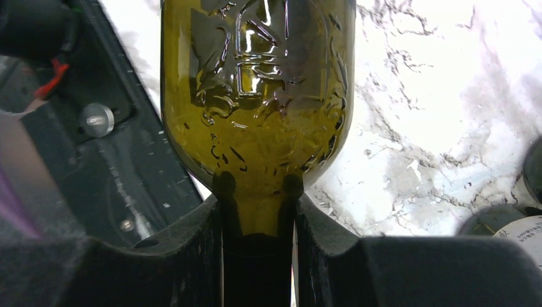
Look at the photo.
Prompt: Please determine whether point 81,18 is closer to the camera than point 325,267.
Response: Nope.

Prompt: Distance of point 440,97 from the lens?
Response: About 0.212 meters.

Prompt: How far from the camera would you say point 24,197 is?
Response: About 0.272 meters.

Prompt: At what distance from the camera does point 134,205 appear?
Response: About 0.259 meters.

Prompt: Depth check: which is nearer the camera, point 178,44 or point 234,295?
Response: Point 178,44.

